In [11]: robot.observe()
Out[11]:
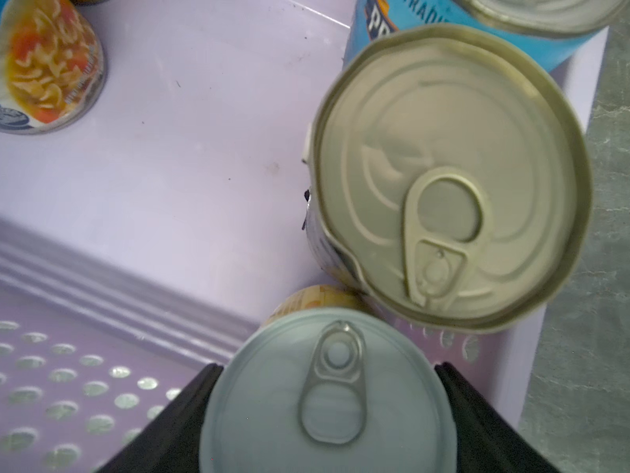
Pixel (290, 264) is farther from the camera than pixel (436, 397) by 9.3 cm.
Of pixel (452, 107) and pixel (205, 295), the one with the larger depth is pixel (205, 295).
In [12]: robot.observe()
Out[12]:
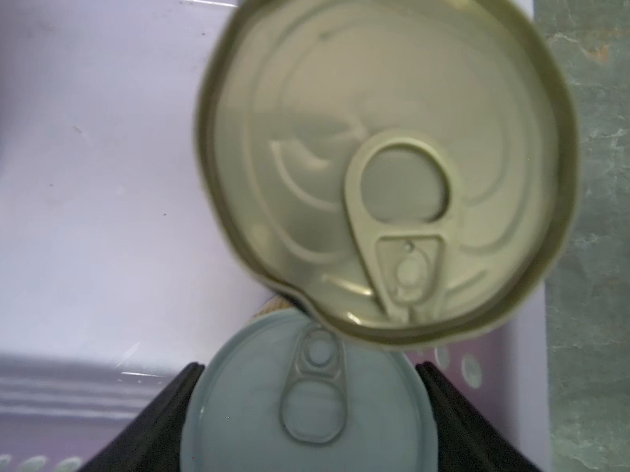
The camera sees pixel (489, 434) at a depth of 6.6 cm.
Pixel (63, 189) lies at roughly 13.6 cm from the camera.
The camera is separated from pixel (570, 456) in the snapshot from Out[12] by 15.8 cm.
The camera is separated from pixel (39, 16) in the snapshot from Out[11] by 12.6 cm.
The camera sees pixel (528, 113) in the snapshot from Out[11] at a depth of 6.6 cm.
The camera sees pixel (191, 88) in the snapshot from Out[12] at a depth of 14.8 cm.
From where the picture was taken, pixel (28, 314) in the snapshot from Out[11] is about 14.4 cm away.
